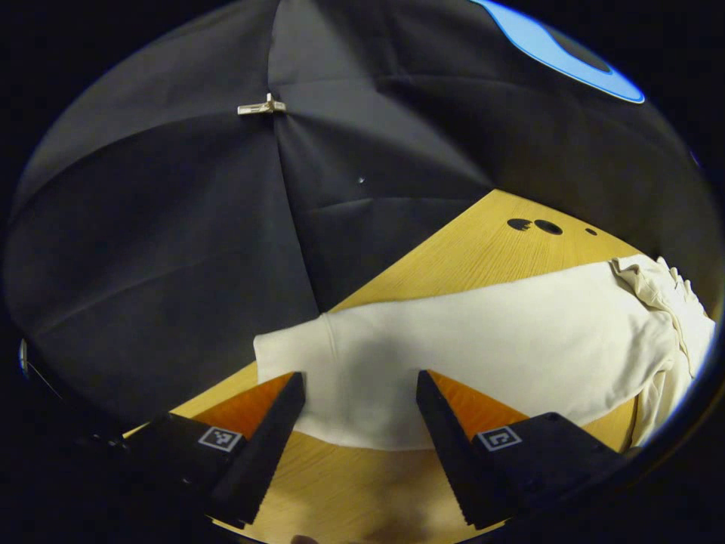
larger camera distance the spot at pixel (293, 446) or the spot at pixel (260, 122) - the spot at pixel (260, 122)
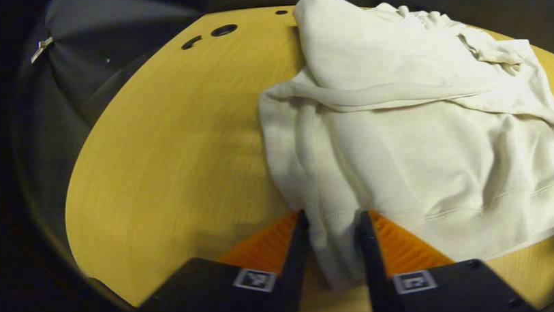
larger camera distance the spot at pixel (195, 98) or the spot at pixel (512, 120) - the spot at pixel (195, 98)
